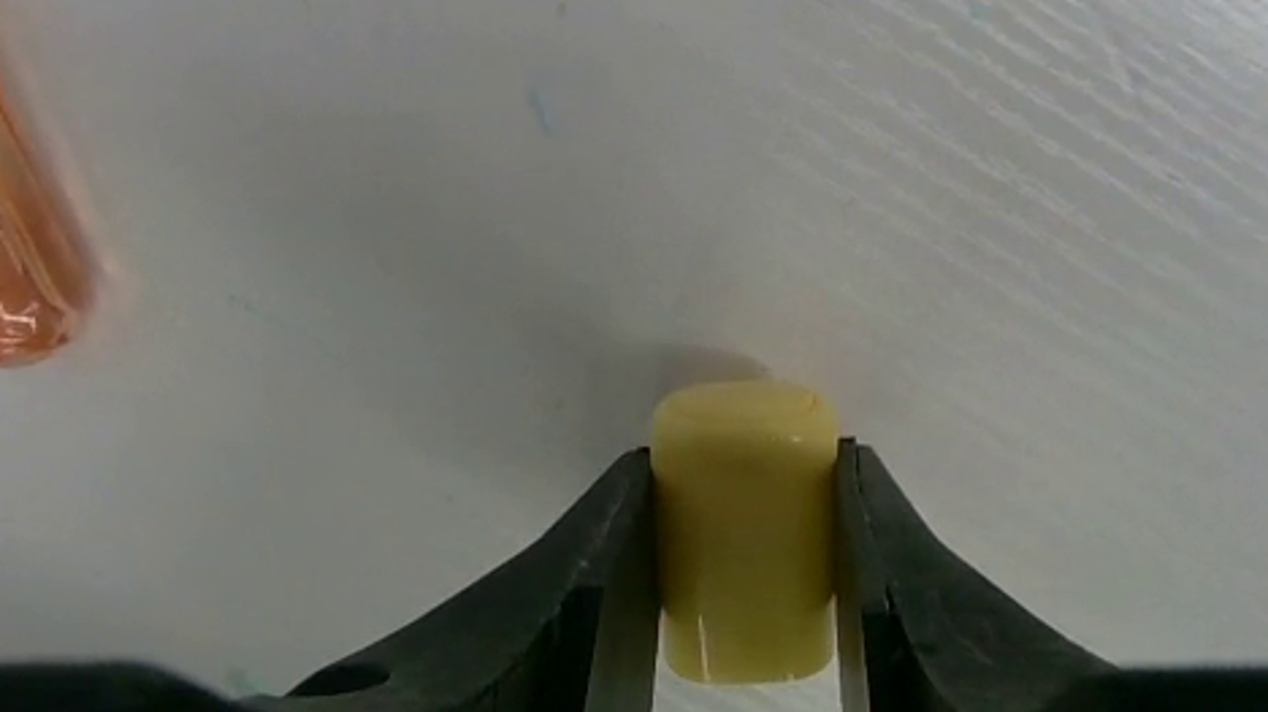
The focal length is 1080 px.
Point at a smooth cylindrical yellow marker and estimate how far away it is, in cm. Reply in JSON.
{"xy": [743, 450], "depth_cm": 13.2}
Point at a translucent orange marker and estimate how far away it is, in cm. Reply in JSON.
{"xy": [4, 280], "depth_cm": 14.2}
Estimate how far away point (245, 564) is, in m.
0.165
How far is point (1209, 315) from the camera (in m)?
0.152
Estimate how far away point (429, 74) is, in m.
0.141
